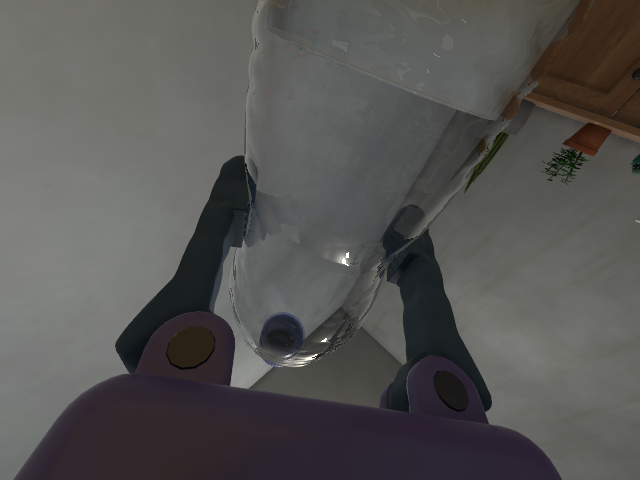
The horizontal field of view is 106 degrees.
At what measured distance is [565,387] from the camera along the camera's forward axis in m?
1.53

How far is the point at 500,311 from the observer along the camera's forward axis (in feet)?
5.35

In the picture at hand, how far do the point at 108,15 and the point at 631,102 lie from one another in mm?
1354

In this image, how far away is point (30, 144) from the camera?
11.41 inches

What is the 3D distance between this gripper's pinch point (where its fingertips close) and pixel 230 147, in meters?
0.43

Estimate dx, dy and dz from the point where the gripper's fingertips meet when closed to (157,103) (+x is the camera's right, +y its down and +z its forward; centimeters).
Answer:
(-24.2, -18.2, 22.2)

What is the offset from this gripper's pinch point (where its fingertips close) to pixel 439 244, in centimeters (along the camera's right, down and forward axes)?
(85.9, 5.2, 161.3)

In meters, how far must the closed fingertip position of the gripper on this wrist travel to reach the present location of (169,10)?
0.38

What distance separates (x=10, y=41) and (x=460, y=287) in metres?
2.08

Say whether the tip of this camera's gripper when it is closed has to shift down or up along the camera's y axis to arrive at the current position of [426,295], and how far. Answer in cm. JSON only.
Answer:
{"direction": "down", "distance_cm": 4.0}

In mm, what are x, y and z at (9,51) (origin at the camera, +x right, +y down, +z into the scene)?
(-310, -188, 242)

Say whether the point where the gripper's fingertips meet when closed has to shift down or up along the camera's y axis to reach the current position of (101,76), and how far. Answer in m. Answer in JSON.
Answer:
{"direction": "up", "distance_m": 0.182}

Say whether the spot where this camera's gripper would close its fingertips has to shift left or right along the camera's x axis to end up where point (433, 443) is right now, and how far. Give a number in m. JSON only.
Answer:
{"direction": "right", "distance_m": 0.016}

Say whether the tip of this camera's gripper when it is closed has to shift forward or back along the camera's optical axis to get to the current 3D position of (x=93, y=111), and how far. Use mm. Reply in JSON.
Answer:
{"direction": "forward", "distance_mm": 178}

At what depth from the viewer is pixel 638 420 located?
1.35m

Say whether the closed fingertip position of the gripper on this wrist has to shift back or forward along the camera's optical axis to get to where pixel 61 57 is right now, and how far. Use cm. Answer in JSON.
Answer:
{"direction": "forward", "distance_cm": 13.3}

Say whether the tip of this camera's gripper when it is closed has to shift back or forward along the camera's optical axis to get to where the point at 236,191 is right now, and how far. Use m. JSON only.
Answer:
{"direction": "back", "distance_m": 0.033}

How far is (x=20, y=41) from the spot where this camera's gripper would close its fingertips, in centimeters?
37.0

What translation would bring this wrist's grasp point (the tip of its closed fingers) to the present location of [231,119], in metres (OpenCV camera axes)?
(-0.169, -0.207, 0.319)

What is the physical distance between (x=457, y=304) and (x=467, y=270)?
0.30 metres
